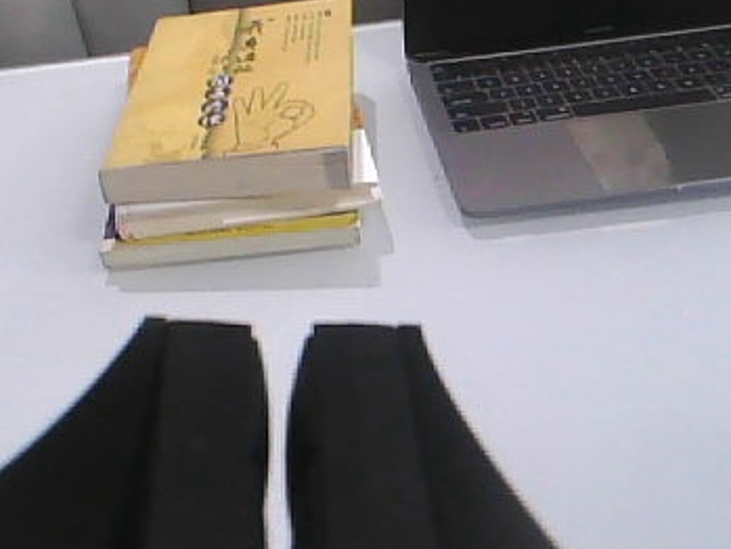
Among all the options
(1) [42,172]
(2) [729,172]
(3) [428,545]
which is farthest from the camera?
(1) [42,172]

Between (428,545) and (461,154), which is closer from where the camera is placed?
(428,545)

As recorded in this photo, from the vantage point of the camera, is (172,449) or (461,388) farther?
(461,388)

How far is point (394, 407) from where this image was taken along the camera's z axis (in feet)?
0.33

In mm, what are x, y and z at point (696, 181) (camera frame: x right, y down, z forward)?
(194, -56, 624)

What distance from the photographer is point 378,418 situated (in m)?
0.10

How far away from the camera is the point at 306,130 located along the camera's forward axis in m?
0.58

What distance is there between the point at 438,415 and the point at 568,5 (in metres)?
0.72

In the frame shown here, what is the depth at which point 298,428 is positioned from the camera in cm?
10.3

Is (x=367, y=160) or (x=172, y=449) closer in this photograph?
(x=172, y=449)

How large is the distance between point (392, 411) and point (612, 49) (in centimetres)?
71.4

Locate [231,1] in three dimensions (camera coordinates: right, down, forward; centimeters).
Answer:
(-14.6, -29.9, 109.8)

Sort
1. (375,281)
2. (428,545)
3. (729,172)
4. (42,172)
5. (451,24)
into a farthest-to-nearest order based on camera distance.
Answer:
(451,24) → (42,172) → (729,172) → (375,281) → (428,545)

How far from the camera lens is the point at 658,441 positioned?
48.5 cm

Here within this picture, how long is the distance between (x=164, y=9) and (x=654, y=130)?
0.61m

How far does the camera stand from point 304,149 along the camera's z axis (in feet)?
1.87

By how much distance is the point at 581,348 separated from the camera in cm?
53.3

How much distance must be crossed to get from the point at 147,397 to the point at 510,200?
0.54m

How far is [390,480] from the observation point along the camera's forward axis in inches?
3.49

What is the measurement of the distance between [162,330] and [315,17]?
62.5cm

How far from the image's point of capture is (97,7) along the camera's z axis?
105.1 centimetres

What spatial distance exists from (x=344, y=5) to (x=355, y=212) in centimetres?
19.1

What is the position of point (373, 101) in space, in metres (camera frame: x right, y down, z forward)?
(0.007, -0.126, 0.748)
